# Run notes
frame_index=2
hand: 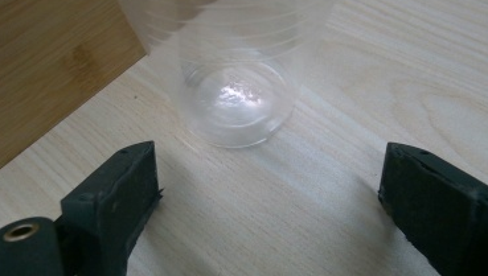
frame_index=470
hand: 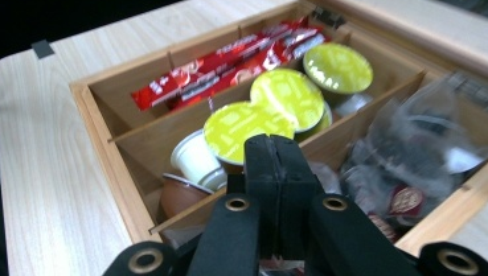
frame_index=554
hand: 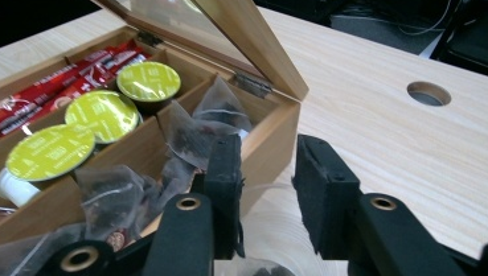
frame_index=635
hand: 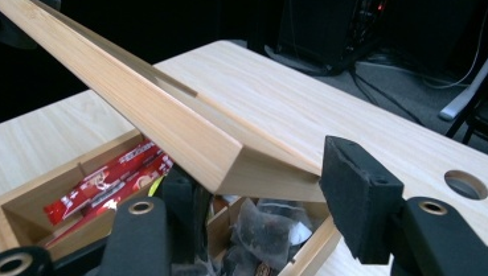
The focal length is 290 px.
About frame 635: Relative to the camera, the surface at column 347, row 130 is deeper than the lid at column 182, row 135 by 15.1 inches.
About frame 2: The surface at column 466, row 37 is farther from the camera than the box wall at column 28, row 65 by 1.8 inches.
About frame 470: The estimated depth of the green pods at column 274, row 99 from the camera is 7.8 inches.
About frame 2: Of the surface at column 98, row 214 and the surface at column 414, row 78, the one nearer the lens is the surface at column 98, row 214.
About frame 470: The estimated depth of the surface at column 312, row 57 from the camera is 8.6 inches.
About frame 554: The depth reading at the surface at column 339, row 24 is 73.6 inches.
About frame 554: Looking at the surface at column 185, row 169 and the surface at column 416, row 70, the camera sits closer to the surface at column 185, row 169.
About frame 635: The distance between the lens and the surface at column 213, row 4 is 57.1 inches.
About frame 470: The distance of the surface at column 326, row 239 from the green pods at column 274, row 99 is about 5.7 inches.
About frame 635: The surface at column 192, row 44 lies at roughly 56.7 inches from the camera.
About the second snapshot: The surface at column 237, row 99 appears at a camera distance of 8.3 inches.
